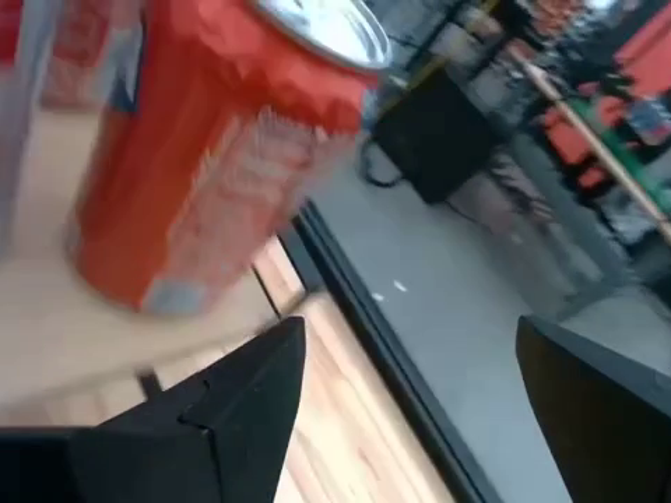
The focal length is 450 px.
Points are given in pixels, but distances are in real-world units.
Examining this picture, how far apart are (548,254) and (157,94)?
322.5 centimetres

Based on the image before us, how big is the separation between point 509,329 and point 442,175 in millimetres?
898

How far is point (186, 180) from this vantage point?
0.128 m

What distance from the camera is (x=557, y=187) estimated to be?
8.375 feet

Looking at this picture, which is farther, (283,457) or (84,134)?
(84,134)

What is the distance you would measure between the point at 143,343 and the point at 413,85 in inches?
91.04

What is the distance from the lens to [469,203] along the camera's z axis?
2.796m

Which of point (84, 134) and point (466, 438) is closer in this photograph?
point (84, 134)

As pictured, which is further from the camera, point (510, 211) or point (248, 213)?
point (510, 211)

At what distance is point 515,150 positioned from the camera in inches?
101.50

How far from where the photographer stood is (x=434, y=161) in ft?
7.875

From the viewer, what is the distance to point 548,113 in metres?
2.670

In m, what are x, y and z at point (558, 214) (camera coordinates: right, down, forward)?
(1.332, -0.221, 2.589)

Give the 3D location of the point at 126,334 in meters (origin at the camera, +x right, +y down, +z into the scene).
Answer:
(-0.075, 0.030, 0.169)

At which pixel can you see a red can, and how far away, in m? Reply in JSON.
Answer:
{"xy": [210, 166], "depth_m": 0.125}

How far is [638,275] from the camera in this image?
232.9cm

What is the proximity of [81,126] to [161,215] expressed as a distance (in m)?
0.108

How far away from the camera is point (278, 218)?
0.500ft
